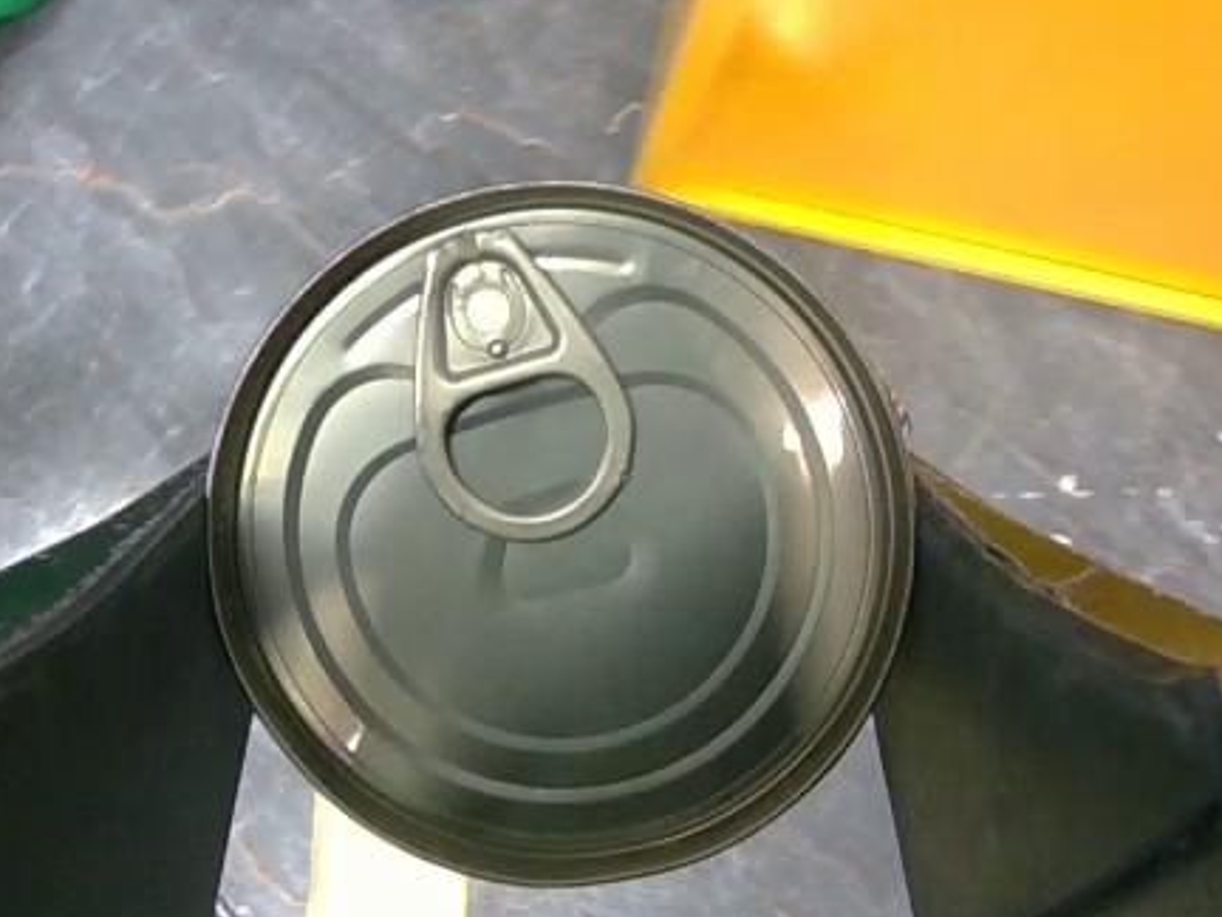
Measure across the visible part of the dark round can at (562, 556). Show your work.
Real size ~ 7.3 cm
Opposite edges: (550, 185), (574, 881)
Size in the image = sqrt((574 - 550)**2 + (881 - 185)**2) = 696 px
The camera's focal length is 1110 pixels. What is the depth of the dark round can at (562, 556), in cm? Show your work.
Distance from the camera = focal length * real size / size in the image = 1110 * 7.3 / 696 = 11.6 cm
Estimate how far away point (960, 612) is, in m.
0.103
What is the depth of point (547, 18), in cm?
48.1
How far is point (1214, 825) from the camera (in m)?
0.062
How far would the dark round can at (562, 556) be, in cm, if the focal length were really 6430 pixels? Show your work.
Distance from the camera = focal length * real size / size in the image = 6430 * 7.3 / 696 = 67.4 cm
